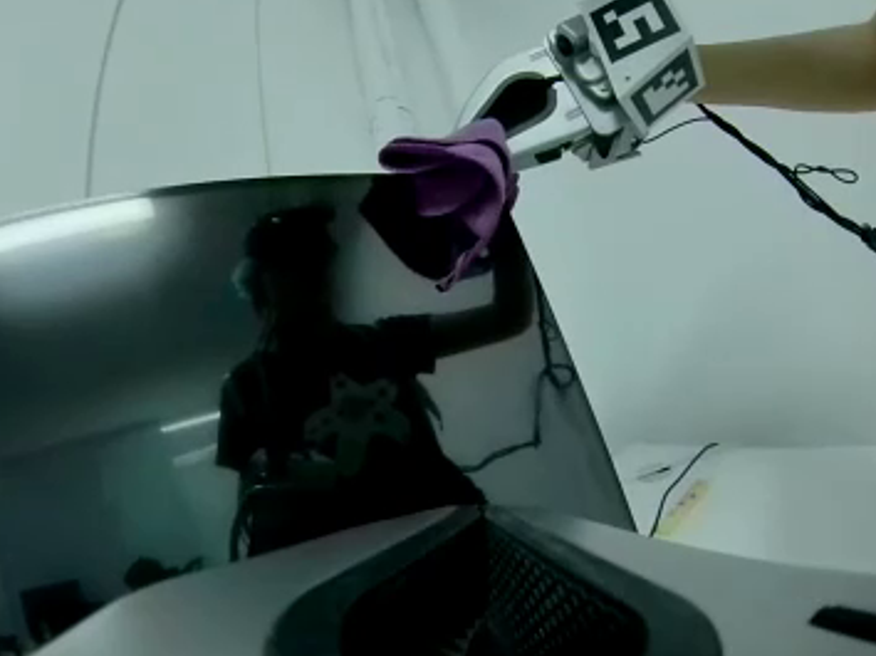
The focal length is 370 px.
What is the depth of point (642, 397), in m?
0.787
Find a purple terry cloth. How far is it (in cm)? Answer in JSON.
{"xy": [463, 179], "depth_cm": 27.6}
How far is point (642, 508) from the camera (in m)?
0.538
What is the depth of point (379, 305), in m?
0.233
